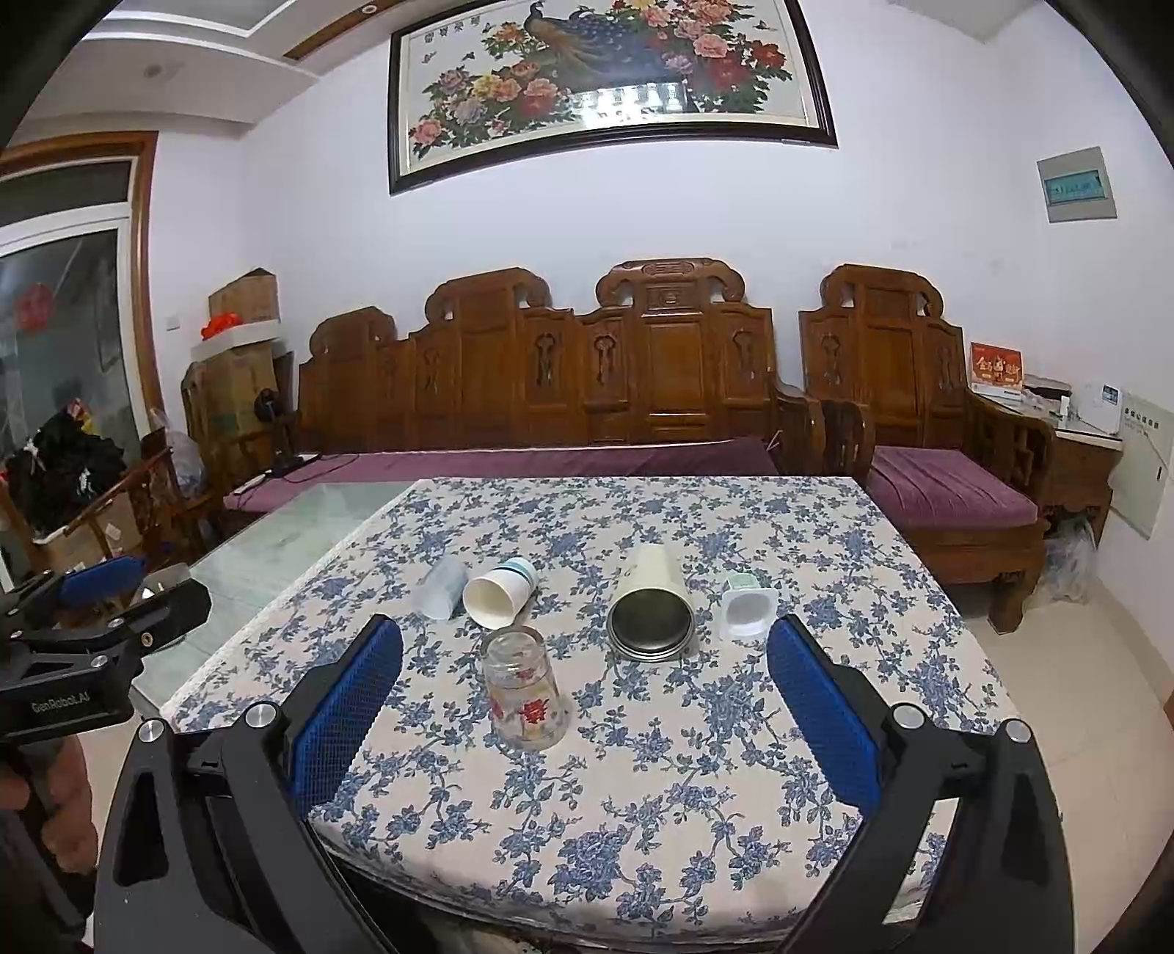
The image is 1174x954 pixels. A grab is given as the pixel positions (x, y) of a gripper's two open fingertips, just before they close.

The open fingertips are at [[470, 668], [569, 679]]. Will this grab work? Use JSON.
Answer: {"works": true}

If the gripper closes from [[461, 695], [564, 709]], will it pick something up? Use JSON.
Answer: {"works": false, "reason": "slips"}

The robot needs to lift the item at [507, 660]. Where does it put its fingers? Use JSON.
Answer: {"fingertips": [[473, 684], [562, 665]]}

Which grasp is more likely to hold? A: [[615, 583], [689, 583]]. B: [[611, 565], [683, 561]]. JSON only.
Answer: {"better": "A", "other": "off_balance"}

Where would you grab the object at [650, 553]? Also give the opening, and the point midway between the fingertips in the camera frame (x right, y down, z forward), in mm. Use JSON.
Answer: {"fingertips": [[610, 588], [690, 584]], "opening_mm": 90, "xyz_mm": [73, 102, 491]}

